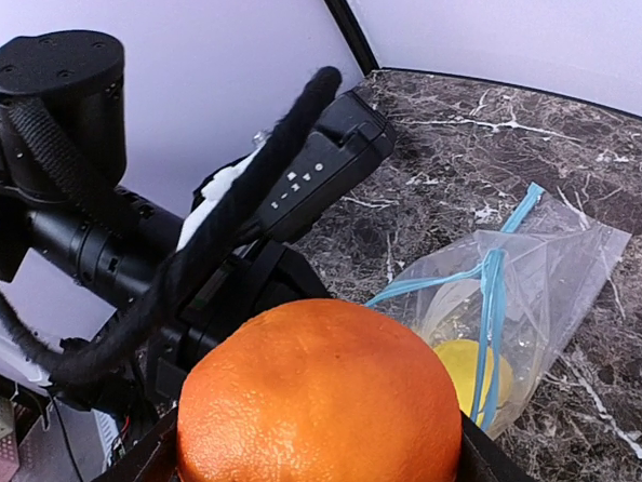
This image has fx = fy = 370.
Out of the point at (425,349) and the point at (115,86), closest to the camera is the point at (425,349).
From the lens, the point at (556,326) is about twenty-eight centimetres away.
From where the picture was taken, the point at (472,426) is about eight centimetres away.
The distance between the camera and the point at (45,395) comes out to fifty-eight centimetres.
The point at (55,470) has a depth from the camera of forty-five centimetres.
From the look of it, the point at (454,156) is forty-six centimetres from the camera.
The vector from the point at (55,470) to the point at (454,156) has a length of eighty-three centimetres.
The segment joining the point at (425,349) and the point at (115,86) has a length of thirteen centimetres.
